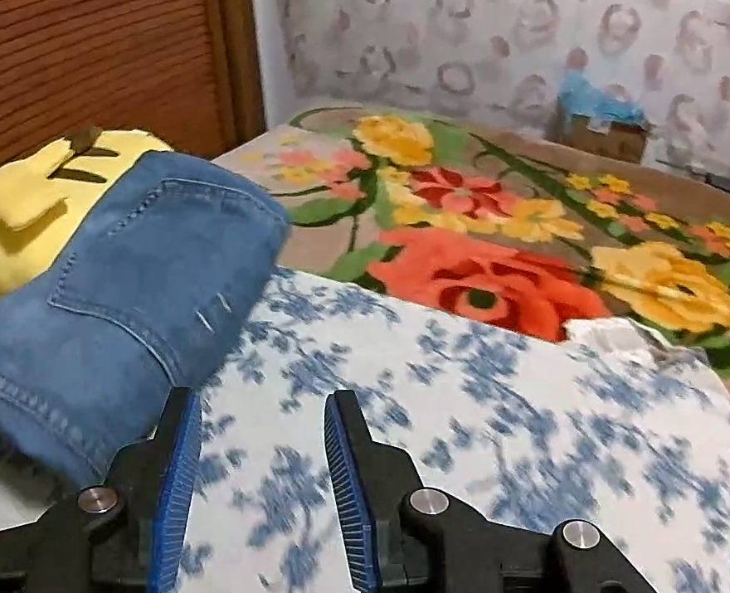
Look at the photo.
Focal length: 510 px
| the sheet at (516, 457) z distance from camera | 10.2 inches |
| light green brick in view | no |
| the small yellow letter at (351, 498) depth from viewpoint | not in frame |
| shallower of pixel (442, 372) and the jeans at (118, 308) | the jeans at (118, 308) |
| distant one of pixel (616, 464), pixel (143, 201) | pixel (143, 201) |
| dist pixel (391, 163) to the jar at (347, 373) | not visible |
